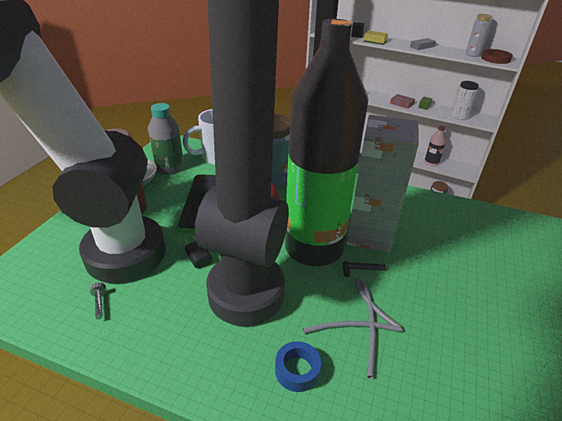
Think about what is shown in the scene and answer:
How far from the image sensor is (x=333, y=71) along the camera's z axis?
0.428 m

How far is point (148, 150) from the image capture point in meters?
0.817

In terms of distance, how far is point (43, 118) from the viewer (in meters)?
0.421

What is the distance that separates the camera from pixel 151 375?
0.445m

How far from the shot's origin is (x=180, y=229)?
0.623 meters

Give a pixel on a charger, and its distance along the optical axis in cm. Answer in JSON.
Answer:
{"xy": [197, 255], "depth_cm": 56.5}

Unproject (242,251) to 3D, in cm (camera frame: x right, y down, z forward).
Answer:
(-4.1, 4.3, 42.9)

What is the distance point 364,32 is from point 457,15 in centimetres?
39.8

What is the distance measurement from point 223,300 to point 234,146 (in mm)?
199

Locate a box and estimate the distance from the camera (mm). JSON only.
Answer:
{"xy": [382, 181], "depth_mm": 535}

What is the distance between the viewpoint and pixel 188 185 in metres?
0.726

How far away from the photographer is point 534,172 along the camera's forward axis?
244.3 centimetres

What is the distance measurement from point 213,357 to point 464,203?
0.491 m

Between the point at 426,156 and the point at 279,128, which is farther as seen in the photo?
the point at 426,156

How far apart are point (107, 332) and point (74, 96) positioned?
0.888 ft

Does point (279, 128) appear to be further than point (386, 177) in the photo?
Yes

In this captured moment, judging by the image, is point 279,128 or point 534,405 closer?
point 534,405

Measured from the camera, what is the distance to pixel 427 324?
1.662 feet

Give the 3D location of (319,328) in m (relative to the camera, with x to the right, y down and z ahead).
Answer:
(0.046, 0.141, 0.492)

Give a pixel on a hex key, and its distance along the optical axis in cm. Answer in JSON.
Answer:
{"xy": [361, 266], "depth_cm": 57.2}
